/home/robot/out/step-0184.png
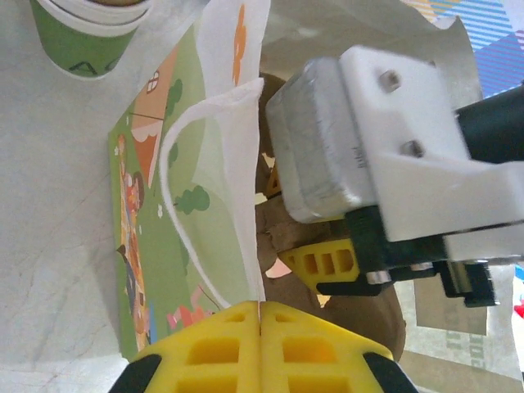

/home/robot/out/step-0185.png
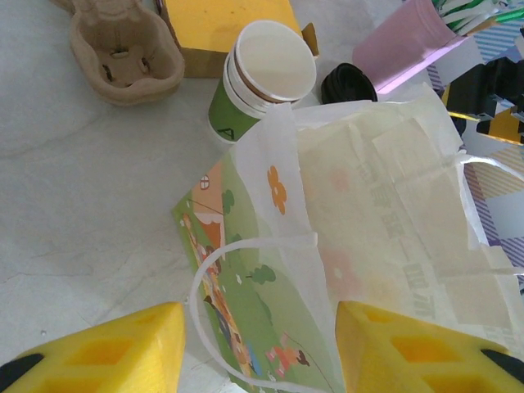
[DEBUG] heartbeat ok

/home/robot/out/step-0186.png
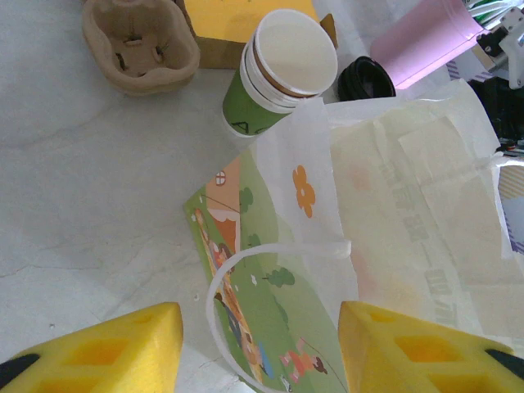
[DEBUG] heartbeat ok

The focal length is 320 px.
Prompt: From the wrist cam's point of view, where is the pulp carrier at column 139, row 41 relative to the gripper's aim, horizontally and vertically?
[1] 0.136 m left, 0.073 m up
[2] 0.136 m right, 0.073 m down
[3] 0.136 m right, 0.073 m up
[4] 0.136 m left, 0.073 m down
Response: 1

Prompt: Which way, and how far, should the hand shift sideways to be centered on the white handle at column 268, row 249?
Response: 0.007 m right

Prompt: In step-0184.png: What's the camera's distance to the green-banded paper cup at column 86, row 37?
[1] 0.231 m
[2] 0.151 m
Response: 1

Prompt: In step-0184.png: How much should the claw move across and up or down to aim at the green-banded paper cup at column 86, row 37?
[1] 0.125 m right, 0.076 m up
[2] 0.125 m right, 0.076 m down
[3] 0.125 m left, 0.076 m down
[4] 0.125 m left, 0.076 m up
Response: 4

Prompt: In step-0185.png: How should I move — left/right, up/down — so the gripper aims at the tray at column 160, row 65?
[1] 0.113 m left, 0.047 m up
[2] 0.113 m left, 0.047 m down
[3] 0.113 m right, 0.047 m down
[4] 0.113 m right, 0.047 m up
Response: 1

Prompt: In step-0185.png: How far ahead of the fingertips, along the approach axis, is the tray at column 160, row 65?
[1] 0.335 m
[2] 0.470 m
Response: 1

